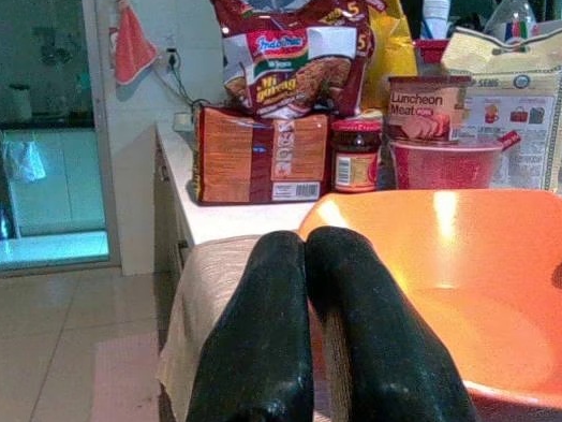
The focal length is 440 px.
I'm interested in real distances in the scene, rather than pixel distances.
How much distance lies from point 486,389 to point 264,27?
433mm

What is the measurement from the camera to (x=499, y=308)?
261 millimetres

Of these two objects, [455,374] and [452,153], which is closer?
[455,374]

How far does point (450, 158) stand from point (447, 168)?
0.035ft

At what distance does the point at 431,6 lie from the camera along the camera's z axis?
74.1 centimetres

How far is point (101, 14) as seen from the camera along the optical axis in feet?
4.642

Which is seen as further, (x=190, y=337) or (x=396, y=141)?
(x=396, y=141)

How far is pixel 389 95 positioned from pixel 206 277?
329mm

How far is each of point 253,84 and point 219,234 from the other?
0.180 m

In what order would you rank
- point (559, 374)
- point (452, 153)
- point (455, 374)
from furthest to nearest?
point (452, 153)
point (559, 374)
point (455, 374)

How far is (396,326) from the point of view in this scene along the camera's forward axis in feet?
0.211

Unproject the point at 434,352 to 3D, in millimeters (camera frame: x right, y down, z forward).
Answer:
(22, 20, 63)

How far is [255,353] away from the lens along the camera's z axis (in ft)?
0.199

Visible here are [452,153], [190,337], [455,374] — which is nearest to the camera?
[455,374]

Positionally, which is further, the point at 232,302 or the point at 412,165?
the point at 412,165

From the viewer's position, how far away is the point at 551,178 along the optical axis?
1.693 feet

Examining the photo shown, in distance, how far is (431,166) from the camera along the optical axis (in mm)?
462

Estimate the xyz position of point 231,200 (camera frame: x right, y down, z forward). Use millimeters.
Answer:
(-60, -13, 521)

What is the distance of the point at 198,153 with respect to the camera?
50.2cm

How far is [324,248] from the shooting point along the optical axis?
0.087 metres

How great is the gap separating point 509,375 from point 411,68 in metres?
0.426

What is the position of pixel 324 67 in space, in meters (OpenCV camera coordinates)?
(0.049, -0.162, 0.490)

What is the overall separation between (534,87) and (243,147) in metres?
0.336
